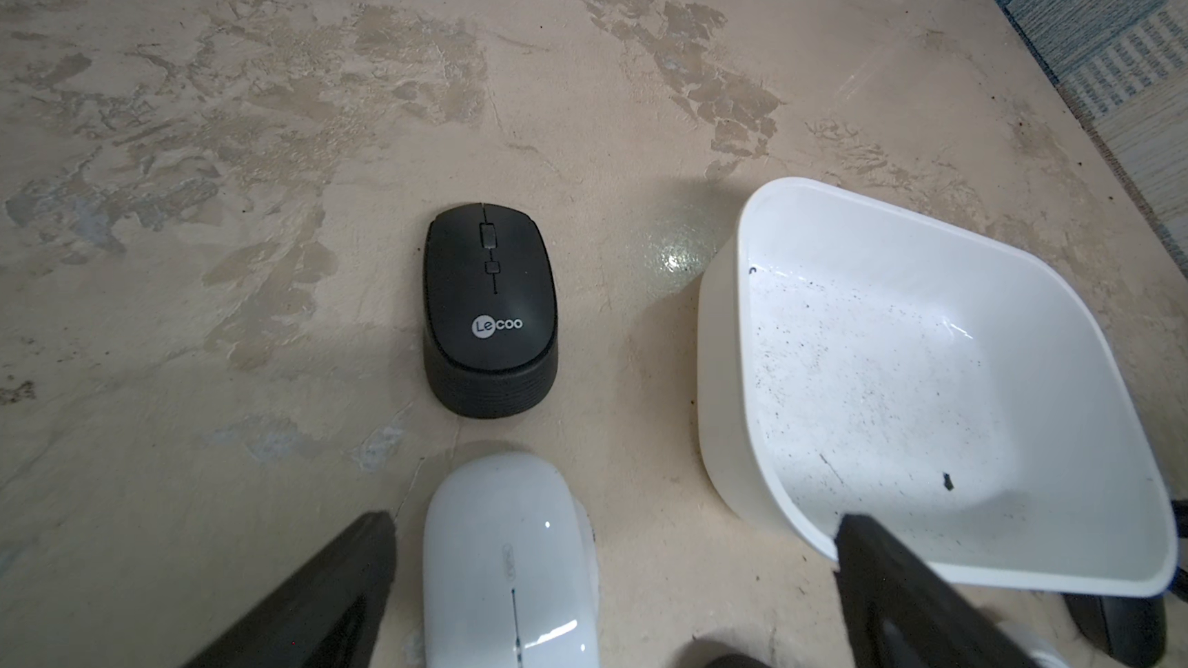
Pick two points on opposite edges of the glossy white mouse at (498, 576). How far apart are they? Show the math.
Actual size ≈ 6.0 cm
Edges: (423, 579), (598, 574)
Size in pixels = √((598 - 423)² + (579 - 574)²) = 175 px
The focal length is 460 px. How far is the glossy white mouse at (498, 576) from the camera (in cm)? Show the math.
Depth = focal length × actual size / size in pixels = 460 × 6.0 / 175 = 15.8 cm
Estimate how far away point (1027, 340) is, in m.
0.288
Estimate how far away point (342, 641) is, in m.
0.080
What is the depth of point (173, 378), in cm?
17.4
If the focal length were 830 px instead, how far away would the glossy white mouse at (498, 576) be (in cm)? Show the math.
Depth = focal length × actual size / size in pixels = 830 × 6.0 / 175 = 28.5 cm
